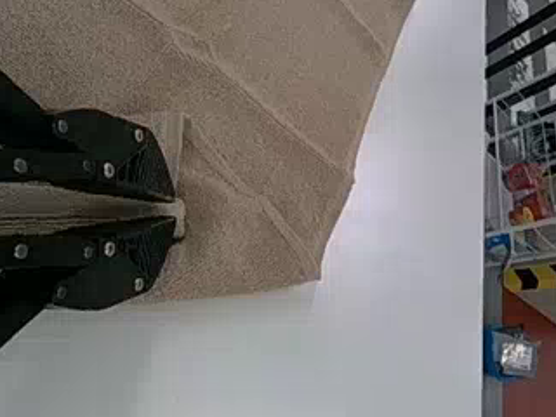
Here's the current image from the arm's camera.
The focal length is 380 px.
- At what distance from the camera does the towel at (268, 131) appear in m? Answer in JSON.
- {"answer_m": 0.299}
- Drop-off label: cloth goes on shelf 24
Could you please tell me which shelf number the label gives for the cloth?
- Shelf 24
- Tell me the distance from the viewpoint to pixel (541, 318). I need it in m. Answer in JSON.
- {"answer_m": 2.174}
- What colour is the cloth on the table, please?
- Brownish beige
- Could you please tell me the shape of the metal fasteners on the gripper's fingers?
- Small and round
- What's the camera depth reading for pixel (91, 152) in m? Answer in JSON.
- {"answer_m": 0.153}
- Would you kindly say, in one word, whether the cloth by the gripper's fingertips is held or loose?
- Held
